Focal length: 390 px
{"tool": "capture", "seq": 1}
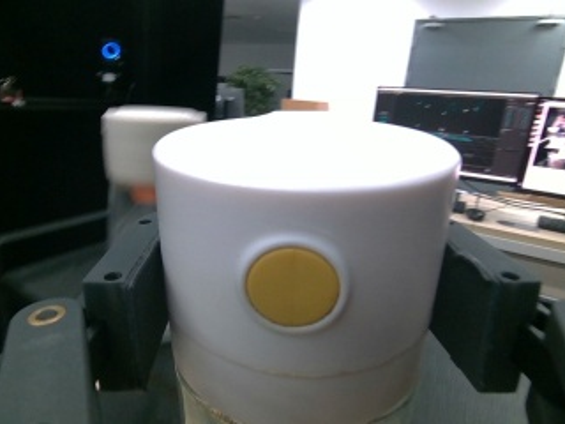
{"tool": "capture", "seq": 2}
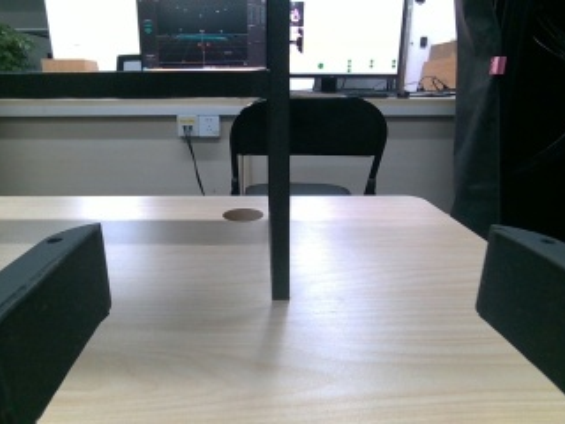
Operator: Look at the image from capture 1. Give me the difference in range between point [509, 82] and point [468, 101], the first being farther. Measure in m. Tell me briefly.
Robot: 1.05m.
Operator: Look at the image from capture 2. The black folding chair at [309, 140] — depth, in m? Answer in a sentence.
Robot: Its depth is about 1.06m.
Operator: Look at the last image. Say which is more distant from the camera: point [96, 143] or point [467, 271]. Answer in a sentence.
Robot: The more distant is point [96, 143].
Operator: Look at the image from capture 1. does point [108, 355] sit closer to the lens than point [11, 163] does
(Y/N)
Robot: Y
